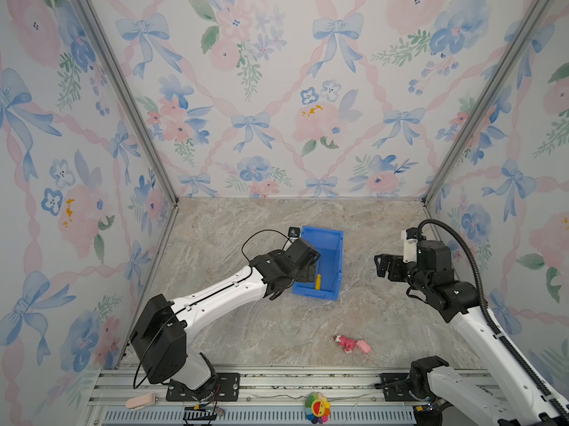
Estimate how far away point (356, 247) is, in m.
1.061
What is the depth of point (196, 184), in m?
1.202
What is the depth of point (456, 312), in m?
0.511
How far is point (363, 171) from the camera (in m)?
1.148
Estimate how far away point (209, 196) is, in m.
1.247
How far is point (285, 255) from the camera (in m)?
0.617
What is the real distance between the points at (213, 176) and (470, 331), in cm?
102.9
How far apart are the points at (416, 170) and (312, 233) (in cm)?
55.8
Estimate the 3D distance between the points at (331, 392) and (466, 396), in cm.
34.0
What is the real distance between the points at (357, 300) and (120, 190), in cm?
87.7
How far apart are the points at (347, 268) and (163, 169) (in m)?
0.861
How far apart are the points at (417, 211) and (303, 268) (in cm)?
78.8
